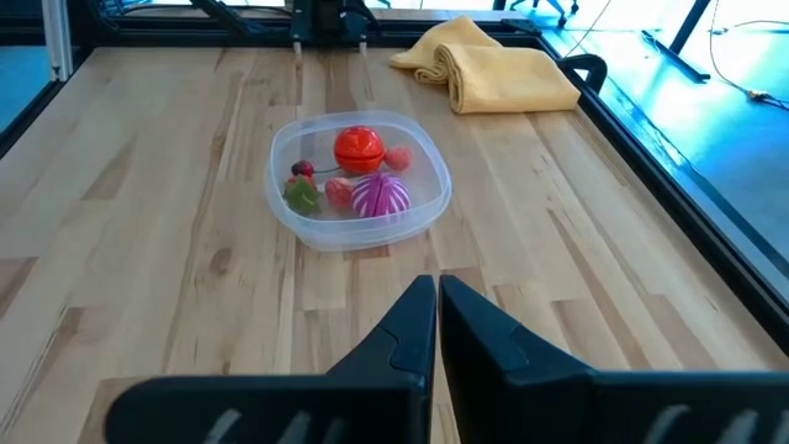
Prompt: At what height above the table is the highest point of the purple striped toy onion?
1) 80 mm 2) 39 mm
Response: 2

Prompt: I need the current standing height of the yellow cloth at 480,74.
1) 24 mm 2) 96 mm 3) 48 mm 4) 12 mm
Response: 3

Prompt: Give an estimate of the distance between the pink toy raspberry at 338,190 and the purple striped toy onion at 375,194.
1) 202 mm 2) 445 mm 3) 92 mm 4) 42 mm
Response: 4

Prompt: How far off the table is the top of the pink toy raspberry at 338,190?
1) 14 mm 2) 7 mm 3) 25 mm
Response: 3

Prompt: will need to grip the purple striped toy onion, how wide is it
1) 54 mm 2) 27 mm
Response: 1

